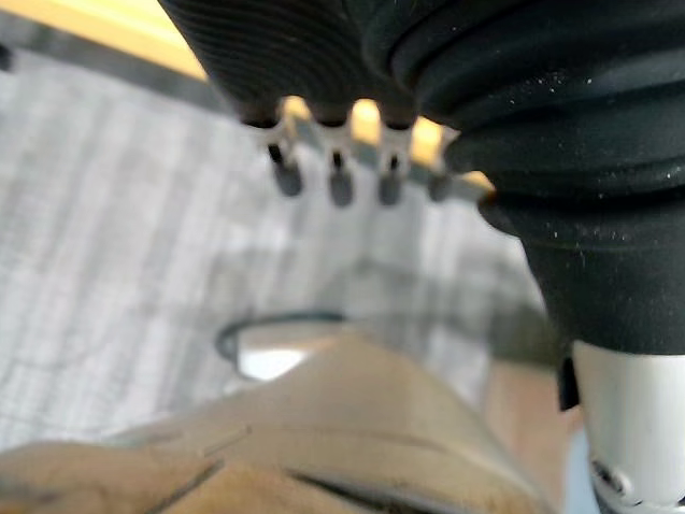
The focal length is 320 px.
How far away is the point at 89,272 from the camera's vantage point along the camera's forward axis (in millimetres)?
441

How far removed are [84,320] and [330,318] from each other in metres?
0.321

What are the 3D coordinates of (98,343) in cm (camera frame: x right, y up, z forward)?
(-31.6, -11.3, 43.0)

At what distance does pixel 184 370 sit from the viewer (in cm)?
44.1

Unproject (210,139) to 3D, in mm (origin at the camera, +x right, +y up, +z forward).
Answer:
(-191, 171, 485)

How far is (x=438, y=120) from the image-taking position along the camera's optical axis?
7.3cm

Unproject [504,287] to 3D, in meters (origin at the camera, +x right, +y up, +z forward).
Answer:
(0.273, -0.051, 0.538)

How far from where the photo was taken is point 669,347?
0.060m

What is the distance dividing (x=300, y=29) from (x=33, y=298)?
0.531 metres

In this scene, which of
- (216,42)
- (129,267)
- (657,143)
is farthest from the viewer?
(129,267)

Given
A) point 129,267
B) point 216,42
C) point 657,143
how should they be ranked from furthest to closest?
point 129,267
point 216,42
point 657,143

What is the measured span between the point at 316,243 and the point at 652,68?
17.91 inches

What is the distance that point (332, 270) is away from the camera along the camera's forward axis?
0.490 meters

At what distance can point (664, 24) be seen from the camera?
0.140 ft

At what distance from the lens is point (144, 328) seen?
44.1 centimetres

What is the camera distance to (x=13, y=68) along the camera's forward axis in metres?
0.455

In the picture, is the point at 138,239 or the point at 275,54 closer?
the point at 275,54

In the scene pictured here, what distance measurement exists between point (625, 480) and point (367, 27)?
0.127 m

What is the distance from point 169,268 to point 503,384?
51.3 cm

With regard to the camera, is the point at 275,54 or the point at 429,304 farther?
the point at 429,304

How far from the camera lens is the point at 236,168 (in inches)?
19.13

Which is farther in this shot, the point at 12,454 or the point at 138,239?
the point at 138,239

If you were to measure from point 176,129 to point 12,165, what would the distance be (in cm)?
21.2
